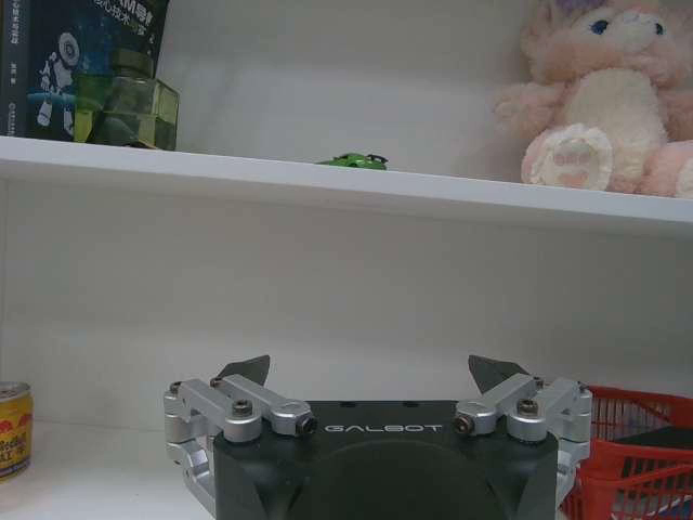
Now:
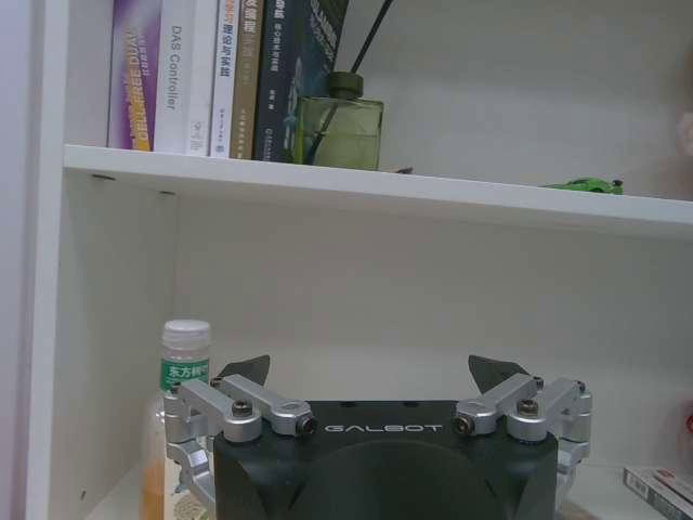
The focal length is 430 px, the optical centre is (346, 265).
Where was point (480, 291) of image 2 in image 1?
[311, 275]
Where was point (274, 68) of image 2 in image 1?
[14, 41]
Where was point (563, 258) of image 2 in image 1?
[396, 241]
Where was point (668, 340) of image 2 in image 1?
[506, 326]
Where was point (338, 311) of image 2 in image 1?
[169, 294]
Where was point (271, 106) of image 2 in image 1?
[13, 80]
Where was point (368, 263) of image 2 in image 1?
[198, 246]
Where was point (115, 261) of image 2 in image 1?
out of view
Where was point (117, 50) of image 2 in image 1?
out of view
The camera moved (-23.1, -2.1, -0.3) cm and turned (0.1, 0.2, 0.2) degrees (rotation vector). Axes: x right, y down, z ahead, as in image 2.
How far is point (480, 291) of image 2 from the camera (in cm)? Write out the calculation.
In image 1: (311, 275)
Lens distortion: small
With the camera's turn undone = (311, 275) rotated by (-0.1, -0.2, -0.2) degrees = (310, 276)
Shift in x = 310 - 480 = -170 px
Pixels from centre = 310 - 346 = -36 px
Depth = (focal length * move right - pixels from centre * move ahead) / shift = (430 * (-23.1) - (-36) * (-0.3)) / (-170) = (-9933 - 10.8) / (-170) = -9943.8 / (-170) = 58.5 cm
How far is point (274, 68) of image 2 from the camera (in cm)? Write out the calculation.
In image 1: (14, 41)
Lens distortion: small
With the camera's turn undone = (14, 41) rotated by (-0.1, -0.2, -0.2) degrees = (11, 43)
Shift in x = 11 - 274 = -263 px
Pixels from centre = 11 - 346 = -335 px
Depth = (focal length * move right - pixels from centre * move ahead) / shift = (430 * (-23.1) - (-335) * (-0.3)) / (-263) = (-9933 - 100.5) / (-263) = -10033.5 / (-263) = 38.2 cm
